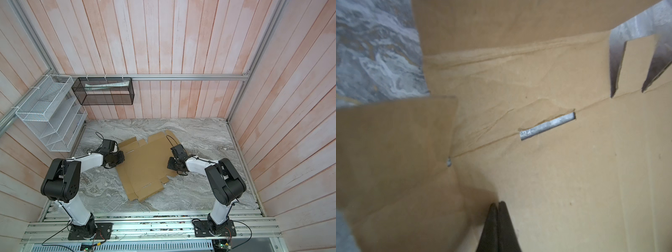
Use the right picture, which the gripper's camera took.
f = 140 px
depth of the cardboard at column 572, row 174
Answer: ~125 mm
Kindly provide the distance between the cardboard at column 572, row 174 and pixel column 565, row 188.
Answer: ~13 mm
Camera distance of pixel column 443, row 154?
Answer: ~83 mm
